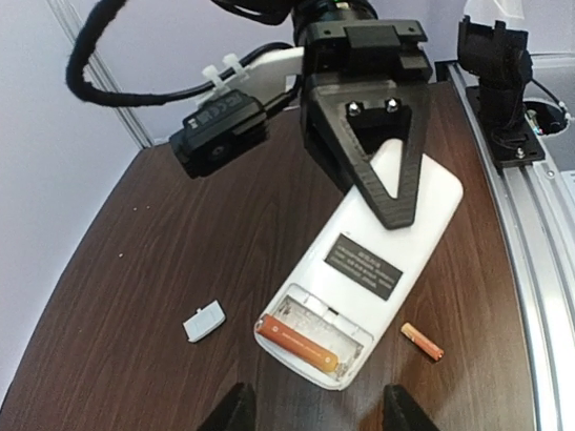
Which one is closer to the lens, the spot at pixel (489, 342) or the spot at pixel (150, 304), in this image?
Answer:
The spot at pixel (489, 342)
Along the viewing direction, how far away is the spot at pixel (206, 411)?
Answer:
0.303 m
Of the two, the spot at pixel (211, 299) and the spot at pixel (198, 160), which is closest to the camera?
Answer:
The spot at pixel (198, 160)
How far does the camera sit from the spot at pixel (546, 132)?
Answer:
0.372 m
